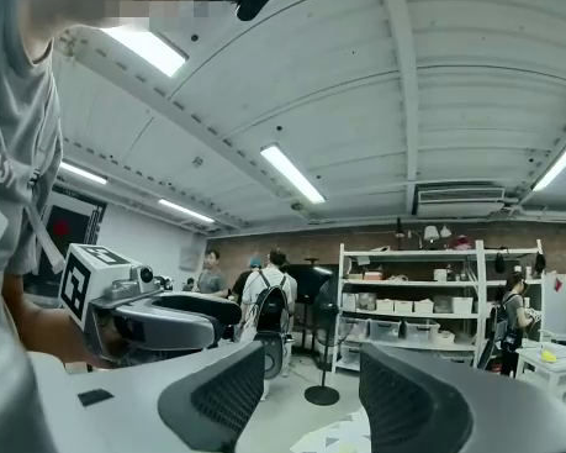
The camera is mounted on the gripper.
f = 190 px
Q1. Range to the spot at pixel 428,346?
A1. 165.4 centimeters.

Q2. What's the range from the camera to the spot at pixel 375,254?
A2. 249.8 centimeters.

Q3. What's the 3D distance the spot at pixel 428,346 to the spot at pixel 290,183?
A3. 314.8 centimeters.

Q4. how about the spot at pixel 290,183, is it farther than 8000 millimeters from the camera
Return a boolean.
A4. False

